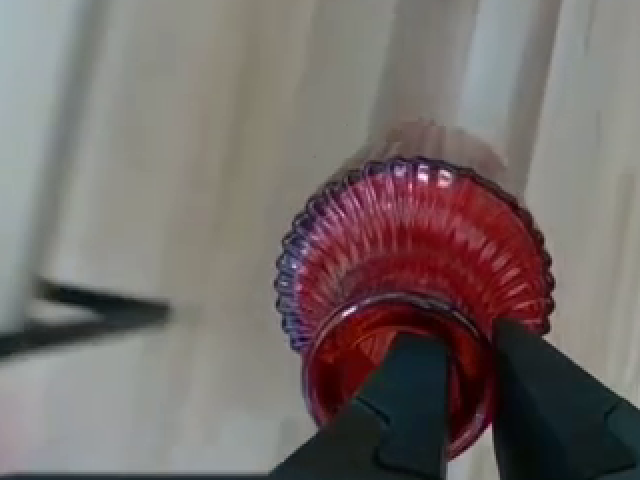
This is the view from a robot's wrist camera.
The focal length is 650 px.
Q1. So is the ribbed red vase at (417,279) further from the camera than 9.9 in, would you say?
A1. No

Q2. So is pixel (459,79) further from the camera than 10 in, would you say?
A2. Yes

Q3. So is pixel (503,317) further from the camera than 10 in, would you say?
A3. No

